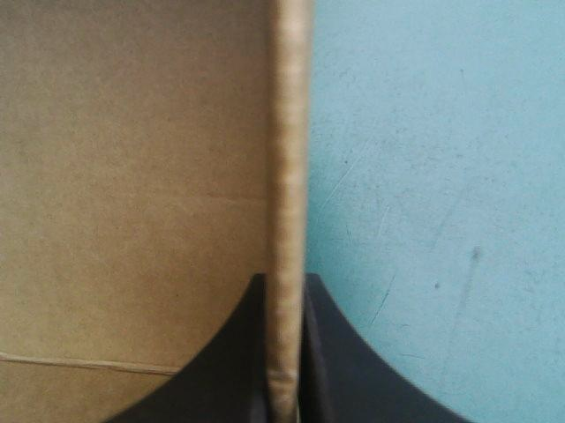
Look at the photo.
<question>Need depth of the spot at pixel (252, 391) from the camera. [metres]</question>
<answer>0.068 m or so.</answer>
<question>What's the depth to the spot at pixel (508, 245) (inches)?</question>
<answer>It's 13.0 in away.</answer>
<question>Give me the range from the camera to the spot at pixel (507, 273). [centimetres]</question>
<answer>It's 32.7 cm away.</answer>
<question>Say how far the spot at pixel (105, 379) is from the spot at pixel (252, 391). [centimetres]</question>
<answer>Approximately 13.2 cm.</answer>
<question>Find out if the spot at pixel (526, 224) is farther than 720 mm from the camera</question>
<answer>No</answer>
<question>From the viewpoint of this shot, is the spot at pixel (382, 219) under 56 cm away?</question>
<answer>Yes</answer>
